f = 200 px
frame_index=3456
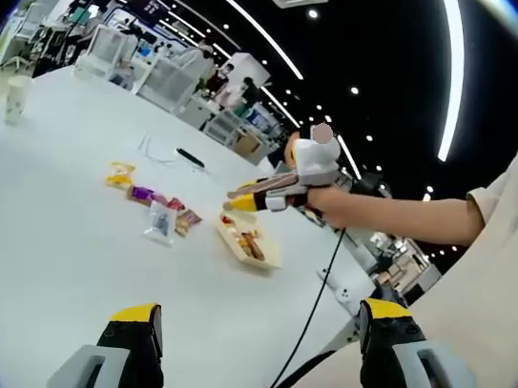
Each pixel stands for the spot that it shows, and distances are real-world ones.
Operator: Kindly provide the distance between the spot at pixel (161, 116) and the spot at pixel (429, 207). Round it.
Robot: About 102 cm
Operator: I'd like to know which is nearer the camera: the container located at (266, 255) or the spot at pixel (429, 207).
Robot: The spot at pixel (429, 207)
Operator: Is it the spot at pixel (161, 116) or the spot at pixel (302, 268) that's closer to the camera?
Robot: The spot at pixel (302, 268)
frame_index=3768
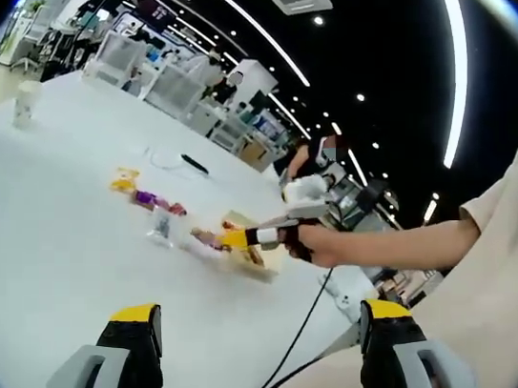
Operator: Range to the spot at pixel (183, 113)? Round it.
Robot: About 166 cm
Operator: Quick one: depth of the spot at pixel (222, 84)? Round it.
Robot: About 371 cm
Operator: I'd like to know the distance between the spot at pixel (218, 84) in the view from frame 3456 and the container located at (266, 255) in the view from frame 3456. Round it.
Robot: About 423 cm
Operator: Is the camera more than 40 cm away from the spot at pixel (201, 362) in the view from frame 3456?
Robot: No
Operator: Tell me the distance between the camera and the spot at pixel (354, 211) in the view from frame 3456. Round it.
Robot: About 31 cm
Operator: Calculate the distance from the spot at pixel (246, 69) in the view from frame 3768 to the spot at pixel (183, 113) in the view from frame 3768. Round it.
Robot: About 433 cm
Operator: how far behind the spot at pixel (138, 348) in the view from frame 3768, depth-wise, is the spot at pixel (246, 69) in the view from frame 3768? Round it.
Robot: About 489 cm
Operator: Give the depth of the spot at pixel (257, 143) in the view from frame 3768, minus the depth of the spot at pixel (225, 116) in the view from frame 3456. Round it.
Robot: 175 cm
